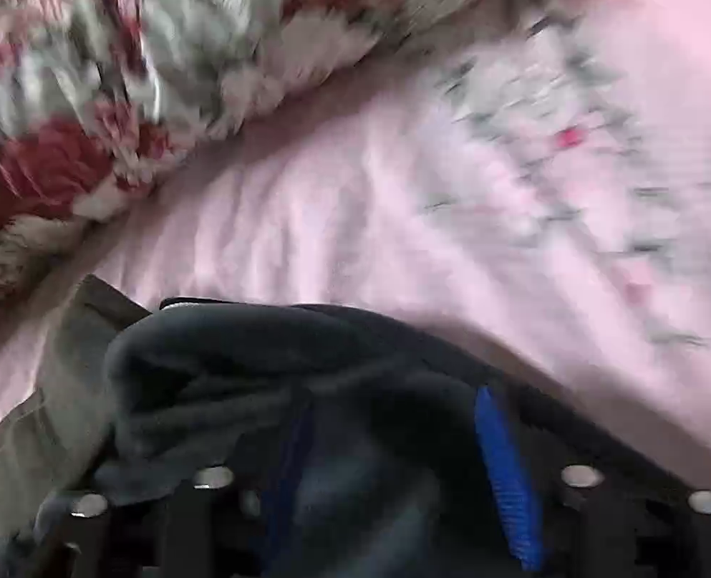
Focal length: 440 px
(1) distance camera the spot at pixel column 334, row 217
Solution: 19.6 cm
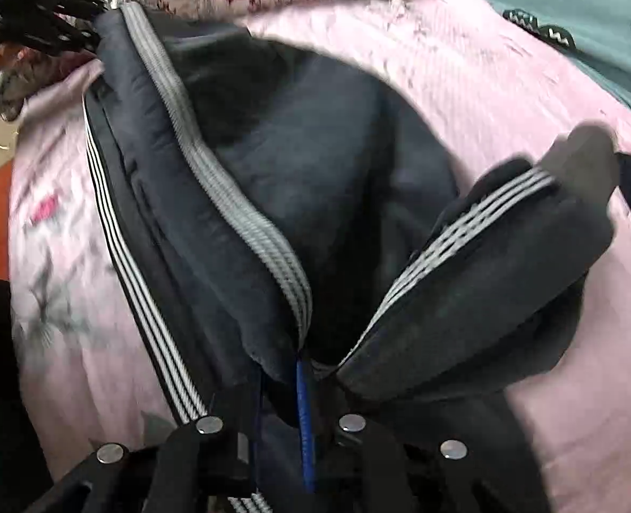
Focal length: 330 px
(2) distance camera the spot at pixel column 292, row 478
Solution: 10.0 cm
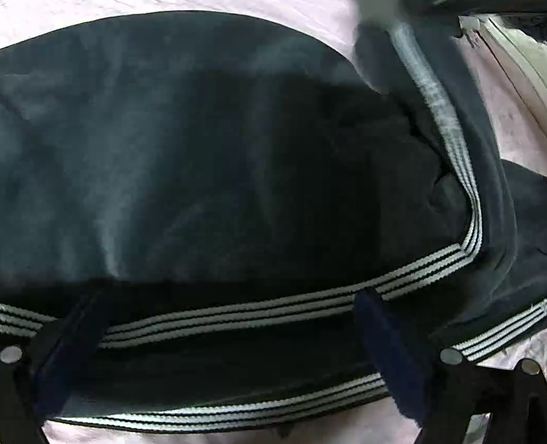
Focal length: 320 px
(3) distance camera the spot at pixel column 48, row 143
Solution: 10.9 cm
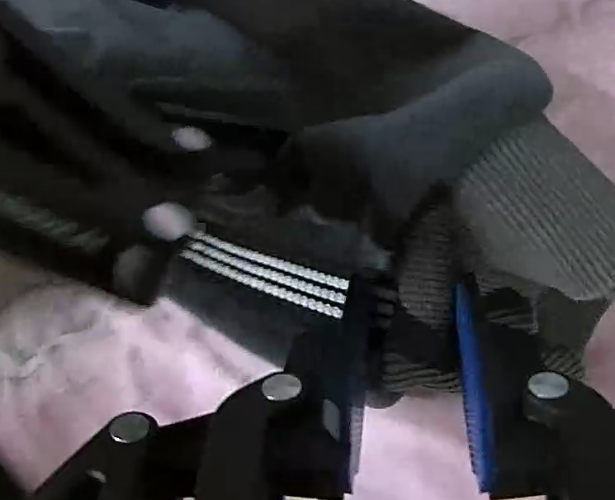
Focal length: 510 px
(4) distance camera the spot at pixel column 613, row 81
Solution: 16.5 cm
